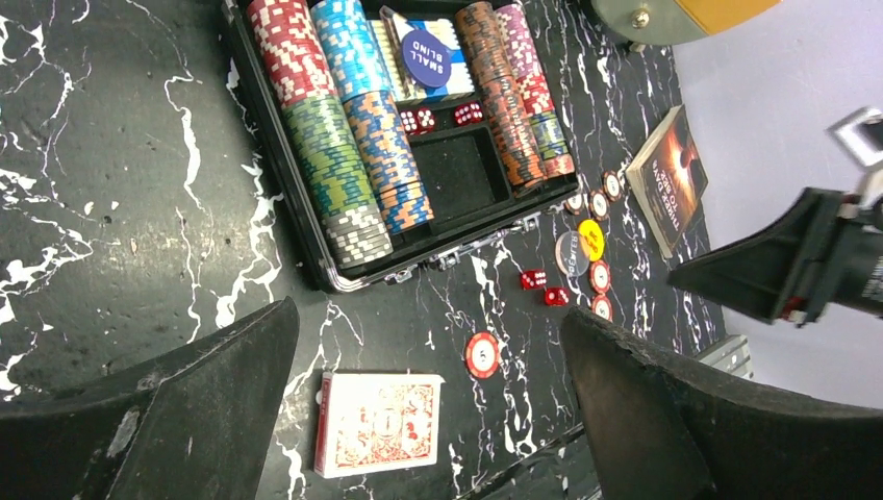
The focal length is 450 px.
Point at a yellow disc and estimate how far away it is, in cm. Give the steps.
Position in the image: (589, 229)
Edge pixels: (587, 219), (597, 260)
Size in the image = √((597 - 587)² + (260 - 219)²) = 42 px
Real size ≈ 4.9 cm
Distance = focal length · real size / size in the image = 450 · 4.9 / 42 = 52.5 cm
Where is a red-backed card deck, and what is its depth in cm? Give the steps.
Position in the image: (378, 410)
Edge pixels: (377, 471), (380, 374)
Size in the image = √((380 - 377)² + (471 - 374)²) = 97 px
Real size ≈ 6.5 cm
Distance = focal length · real size / size in the image = 450 · 6.5 / 97 = 30.2 cm
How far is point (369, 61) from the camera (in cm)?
30.9
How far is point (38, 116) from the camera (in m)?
0.234
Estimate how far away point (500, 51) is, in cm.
39.8
